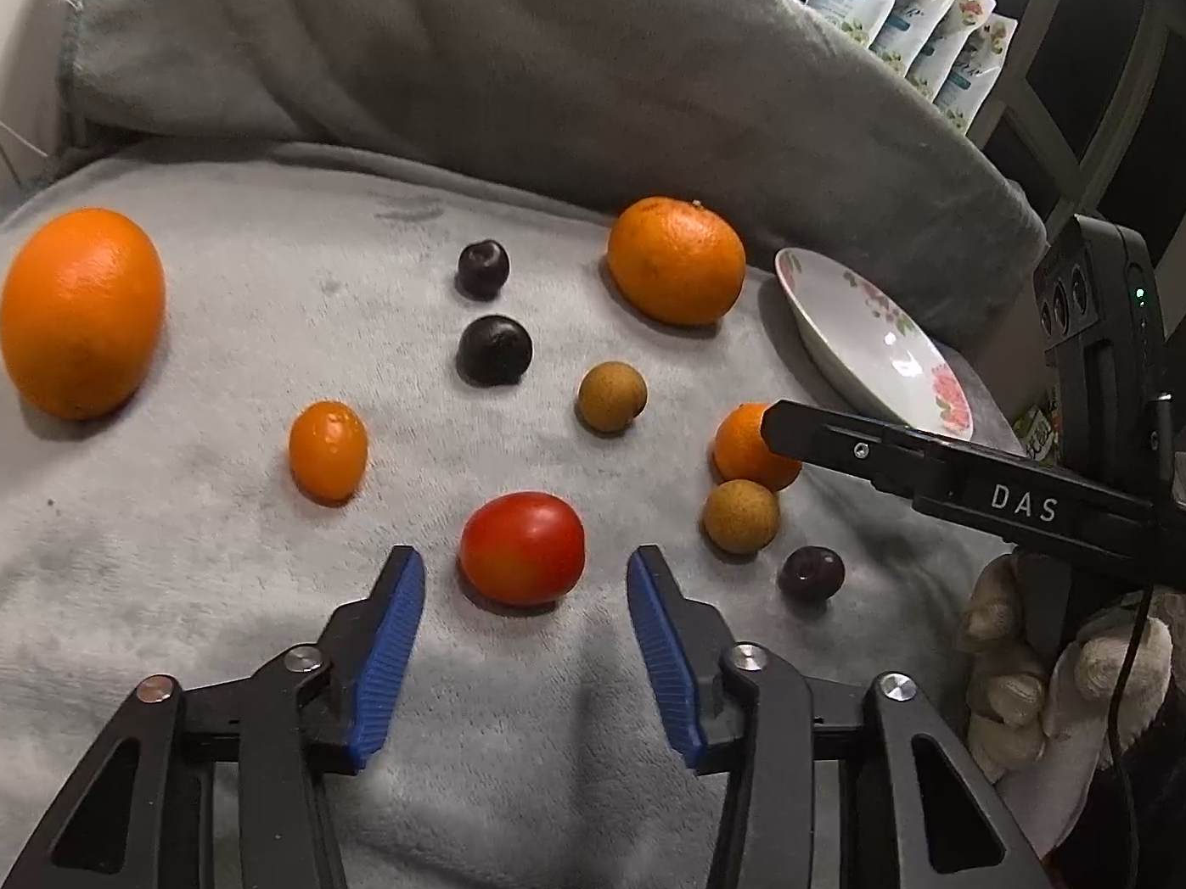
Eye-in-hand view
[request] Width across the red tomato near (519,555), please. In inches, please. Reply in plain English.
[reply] Measured across, the red tomato near (519,555) comes to 1.3 in.
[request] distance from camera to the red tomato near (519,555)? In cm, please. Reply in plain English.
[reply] From where the picture was taken, the red tomato near (519,555) is about 12.6 cm away.
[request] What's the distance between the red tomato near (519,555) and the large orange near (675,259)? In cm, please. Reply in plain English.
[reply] The estimated distance from the large orange near (675,259) to the red tomato near (519,555) is 16.1 cm.
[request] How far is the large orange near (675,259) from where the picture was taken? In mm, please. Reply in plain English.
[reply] Relative to the camera, the large orange near (675,259) sits at a depth of 223 mm.
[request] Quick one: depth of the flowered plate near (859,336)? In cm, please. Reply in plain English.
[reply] The flowered plate near (859,336) appears at a camera distance of 32.5 cm.
